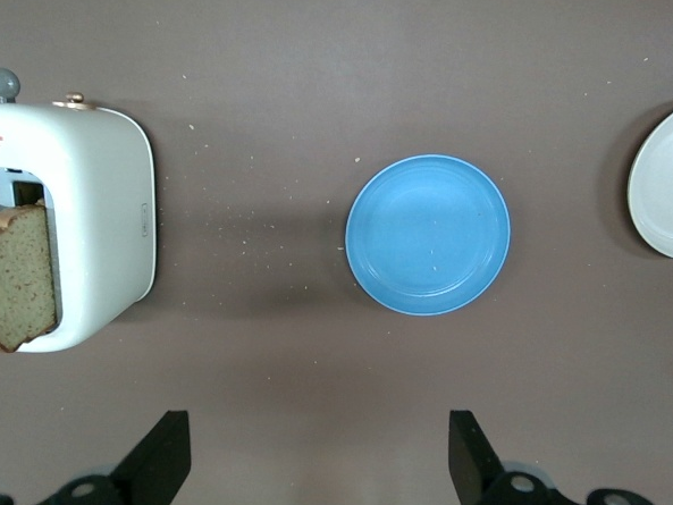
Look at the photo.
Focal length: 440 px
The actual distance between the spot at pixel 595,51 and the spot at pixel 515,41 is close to 94 mm.
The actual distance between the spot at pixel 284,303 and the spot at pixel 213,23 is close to 339 mm.
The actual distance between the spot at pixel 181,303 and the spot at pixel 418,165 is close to 348 mm.
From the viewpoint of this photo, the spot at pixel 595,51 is 493 mm away.
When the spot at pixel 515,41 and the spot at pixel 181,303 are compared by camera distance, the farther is the spot at pixel 181,303.
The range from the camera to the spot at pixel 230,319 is 582 mm.
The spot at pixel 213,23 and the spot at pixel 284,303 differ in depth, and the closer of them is the spot at pixel 213,23.
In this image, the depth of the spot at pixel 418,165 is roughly 515 mm.
